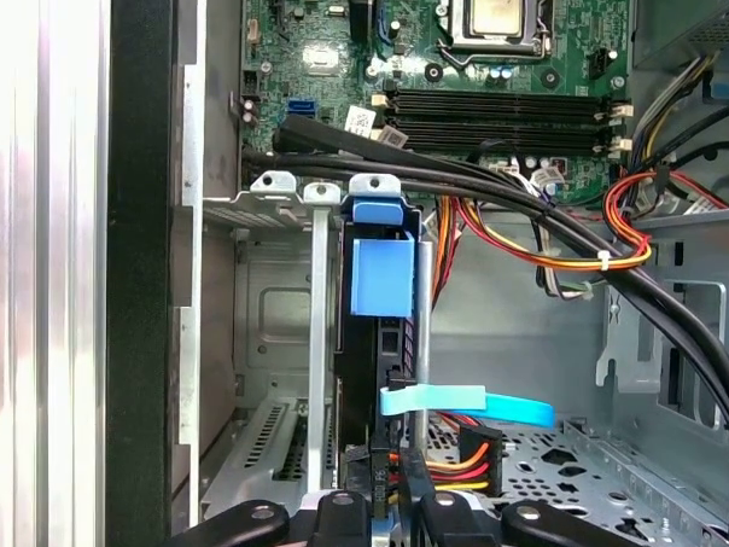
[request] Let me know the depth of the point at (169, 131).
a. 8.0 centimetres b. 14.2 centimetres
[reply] b
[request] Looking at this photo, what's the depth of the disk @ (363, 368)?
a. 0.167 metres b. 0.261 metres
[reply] a
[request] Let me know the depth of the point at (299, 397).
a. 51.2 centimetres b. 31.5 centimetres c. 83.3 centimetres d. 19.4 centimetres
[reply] b
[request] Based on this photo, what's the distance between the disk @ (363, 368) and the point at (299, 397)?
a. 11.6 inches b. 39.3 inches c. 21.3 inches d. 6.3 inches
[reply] d
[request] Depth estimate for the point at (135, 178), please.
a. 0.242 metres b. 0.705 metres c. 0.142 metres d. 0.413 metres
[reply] c
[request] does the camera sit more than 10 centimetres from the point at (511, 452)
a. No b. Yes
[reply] b
